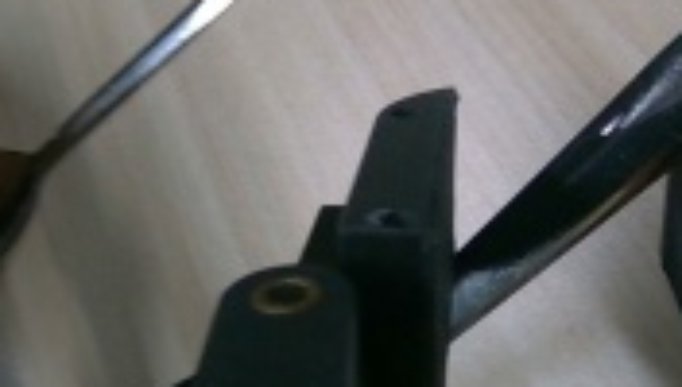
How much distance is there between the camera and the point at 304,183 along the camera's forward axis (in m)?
0.17

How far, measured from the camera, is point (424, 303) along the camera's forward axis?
75 mm

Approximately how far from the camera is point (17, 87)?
219mm

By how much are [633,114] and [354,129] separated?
8.3 centimetres

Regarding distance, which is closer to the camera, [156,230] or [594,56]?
[594,56]

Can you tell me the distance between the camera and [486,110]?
0.479 ft

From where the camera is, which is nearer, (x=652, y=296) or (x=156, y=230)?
(x=652, y=296)

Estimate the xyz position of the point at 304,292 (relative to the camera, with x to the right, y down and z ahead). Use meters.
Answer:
(-0.003, 0.008, 0.072)

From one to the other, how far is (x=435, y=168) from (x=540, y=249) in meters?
0.02

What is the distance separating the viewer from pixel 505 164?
142mm

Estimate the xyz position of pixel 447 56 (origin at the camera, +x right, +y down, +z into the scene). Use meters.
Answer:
(0.020, -0.025, 0.152)

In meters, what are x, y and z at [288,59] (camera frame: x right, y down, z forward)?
(-0.010, -0.027, 0.173)

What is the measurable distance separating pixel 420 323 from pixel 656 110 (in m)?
0.03

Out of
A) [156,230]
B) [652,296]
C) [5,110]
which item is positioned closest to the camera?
[652,296]

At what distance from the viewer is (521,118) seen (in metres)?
0.14

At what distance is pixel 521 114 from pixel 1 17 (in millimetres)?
148

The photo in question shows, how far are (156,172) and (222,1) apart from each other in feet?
0.13

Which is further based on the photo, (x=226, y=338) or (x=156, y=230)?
(x=156, y=230)

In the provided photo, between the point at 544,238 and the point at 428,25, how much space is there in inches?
3.02

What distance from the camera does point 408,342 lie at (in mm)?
77

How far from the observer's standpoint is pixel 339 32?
16.8 centimetres

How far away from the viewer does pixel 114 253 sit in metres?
0.19

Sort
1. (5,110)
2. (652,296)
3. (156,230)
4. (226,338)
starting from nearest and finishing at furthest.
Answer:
(226,338)
(652,296)
(156,230)
(5,110)
